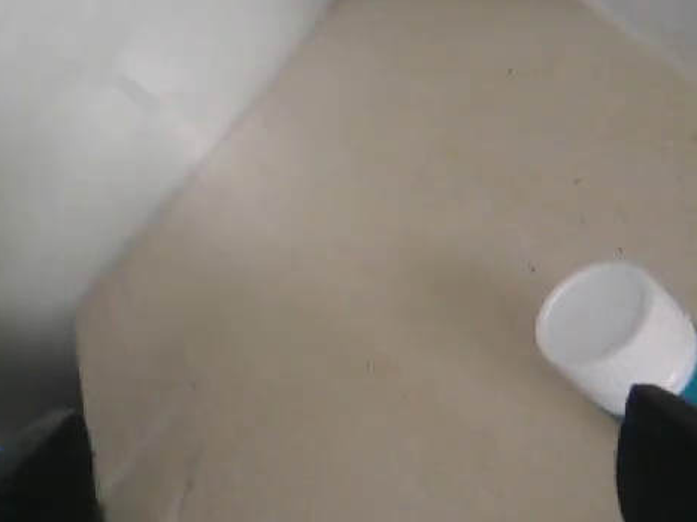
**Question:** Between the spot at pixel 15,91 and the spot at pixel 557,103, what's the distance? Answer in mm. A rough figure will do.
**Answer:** About 604 millimetres.

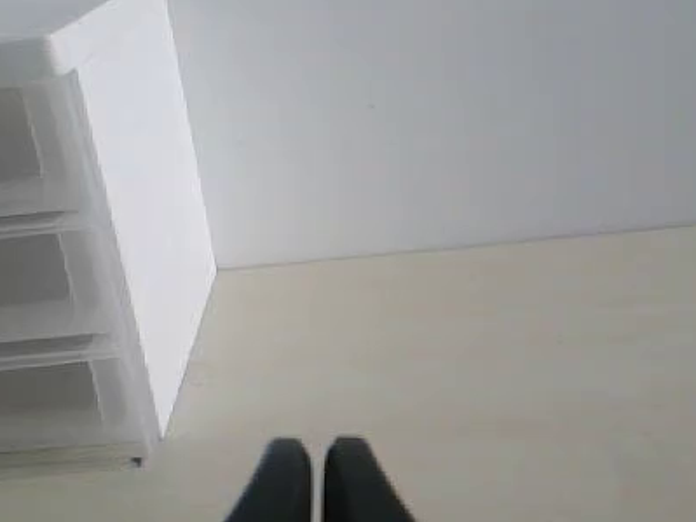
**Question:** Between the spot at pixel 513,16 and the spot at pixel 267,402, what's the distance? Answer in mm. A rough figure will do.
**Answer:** About 333 millimetres.

